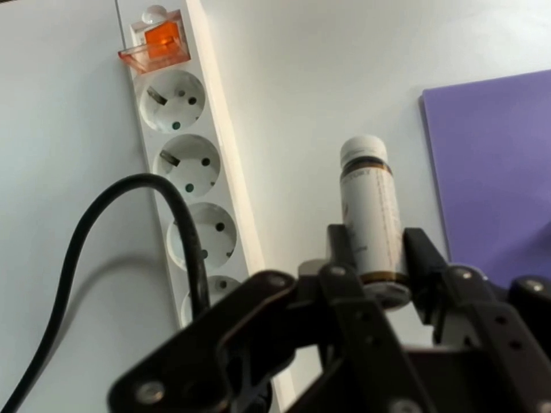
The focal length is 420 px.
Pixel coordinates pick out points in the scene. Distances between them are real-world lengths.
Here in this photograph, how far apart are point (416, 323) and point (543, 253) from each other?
0.085m

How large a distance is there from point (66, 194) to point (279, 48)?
17.7cm

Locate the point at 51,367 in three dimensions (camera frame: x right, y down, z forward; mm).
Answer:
(-142, 103, 277)

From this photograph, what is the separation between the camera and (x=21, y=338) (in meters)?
0.285

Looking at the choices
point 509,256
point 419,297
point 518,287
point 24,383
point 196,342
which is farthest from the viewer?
point 24,383

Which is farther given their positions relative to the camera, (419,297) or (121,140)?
(121,140)

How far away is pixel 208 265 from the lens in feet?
0.802

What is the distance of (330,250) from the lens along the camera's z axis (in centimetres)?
14.7

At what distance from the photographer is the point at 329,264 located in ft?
0.422

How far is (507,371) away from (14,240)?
0.312 m

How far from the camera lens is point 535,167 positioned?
0.248 m

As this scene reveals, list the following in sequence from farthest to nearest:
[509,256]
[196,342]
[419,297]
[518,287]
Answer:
1. [509,256]
2. [419,297]
3. [518,287]
4. [196,342]

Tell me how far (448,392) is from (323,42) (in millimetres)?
254

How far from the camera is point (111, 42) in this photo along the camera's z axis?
313mm

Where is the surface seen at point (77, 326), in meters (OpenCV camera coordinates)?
(-0.126, 0.077, 0.279)

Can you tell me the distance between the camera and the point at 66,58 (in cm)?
31.7

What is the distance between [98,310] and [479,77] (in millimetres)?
288

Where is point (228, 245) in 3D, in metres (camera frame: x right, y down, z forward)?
(-0.027, 0.022, 0.244)

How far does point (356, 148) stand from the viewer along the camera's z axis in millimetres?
194

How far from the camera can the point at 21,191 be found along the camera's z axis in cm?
30.4

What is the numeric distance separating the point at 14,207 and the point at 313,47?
0.233 m

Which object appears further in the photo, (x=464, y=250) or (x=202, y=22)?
(x=202, y=22)
